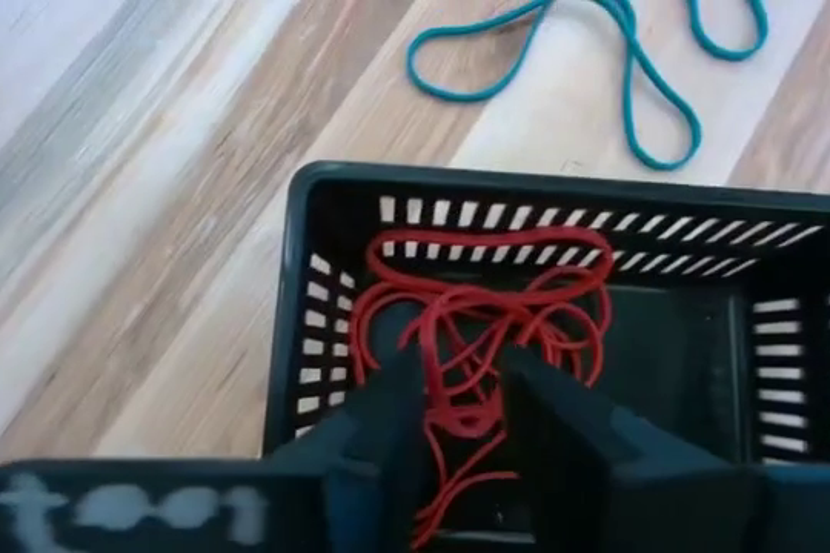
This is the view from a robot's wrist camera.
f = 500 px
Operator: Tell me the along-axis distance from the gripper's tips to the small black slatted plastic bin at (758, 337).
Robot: 0.048 m
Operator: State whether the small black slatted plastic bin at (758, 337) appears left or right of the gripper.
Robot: right
